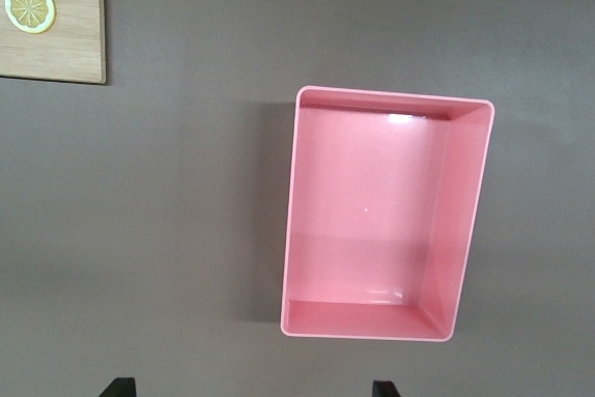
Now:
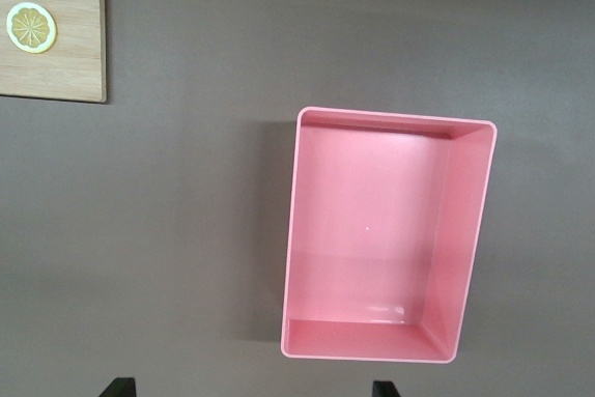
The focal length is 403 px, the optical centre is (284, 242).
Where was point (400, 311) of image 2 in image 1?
[398, 292]
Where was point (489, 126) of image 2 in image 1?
[487, 106]
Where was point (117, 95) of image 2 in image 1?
[117, 77]
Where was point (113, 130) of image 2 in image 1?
[113, 111]
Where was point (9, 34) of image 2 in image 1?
[8, 14]
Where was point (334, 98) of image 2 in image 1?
[333, 80]
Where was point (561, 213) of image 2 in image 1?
[558, 194]
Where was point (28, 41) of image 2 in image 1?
[27, 22]
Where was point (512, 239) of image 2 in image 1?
[509, 221]
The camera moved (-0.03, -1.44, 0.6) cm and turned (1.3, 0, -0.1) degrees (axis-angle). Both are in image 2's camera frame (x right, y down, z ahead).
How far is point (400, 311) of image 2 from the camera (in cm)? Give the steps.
In image 1: (398, 292)
Lens distortion: small
Corrected for the turn = (398, 292) rotated by (-1.3, 0, 0.1) degrees = (398, 302)
Disparity in y = 302 - 311 = -9 px, too small to triangulate
Depth ≈ 63.2 cm
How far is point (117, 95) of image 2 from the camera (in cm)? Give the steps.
In image 1: (117, 77)
Lens distortion: small
Corrected for the turn = (117, 77) rotated by (-1.3, 0, 0.1) degrees = (119, 87)
Disparity in y = 87 - 95 = -8 px, too small to triangulate
Depth ≈ 54.4 cm
